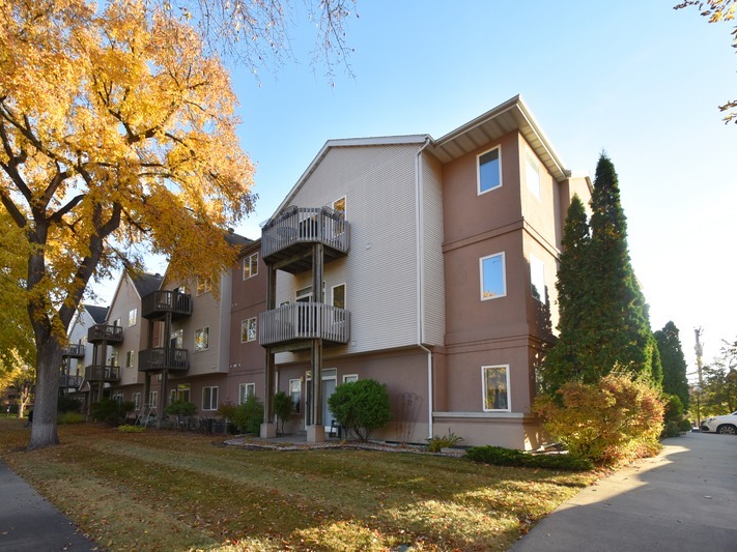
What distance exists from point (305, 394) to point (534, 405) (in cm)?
978

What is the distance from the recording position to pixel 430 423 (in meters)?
15.3

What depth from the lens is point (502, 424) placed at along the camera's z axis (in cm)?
1397

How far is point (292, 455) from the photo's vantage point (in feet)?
43.5

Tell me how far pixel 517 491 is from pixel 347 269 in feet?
37.6

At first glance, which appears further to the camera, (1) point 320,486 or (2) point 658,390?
(2) point 658,390

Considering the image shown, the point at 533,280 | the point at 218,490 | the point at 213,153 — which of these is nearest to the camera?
the point at 218,490

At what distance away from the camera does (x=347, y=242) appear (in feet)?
61.3

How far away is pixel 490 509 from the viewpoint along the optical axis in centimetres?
710

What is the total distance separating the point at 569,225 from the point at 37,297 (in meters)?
16.0

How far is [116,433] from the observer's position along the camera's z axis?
22658 millimetres

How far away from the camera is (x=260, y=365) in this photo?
75.2 feet

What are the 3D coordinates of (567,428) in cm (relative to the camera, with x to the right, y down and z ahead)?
(442, 339, 1152)

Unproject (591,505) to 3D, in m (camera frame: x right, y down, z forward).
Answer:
(3.21, 3.32, 7.47)

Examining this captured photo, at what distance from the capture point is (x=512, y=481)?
9.18 m

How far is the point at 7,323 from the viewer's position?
16.3 m

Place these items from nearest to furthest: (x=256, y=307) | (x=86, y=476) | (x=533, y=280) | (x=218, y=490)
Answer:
(x=218, y=490) < (x=86, y=476) < (x=533, y=280) < (x=256, y=307)

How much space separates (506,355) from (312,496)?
829cm

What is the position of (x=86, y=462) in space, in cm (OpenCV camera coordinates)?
(-689, 456, 1232)

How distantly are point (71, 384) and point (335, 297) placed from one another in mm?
36178

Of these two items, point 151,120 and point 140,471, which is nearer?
point 140,471

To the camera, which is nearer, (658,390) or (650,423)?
(650,423)

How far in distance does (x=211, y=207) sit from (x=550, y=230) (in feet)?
41.3
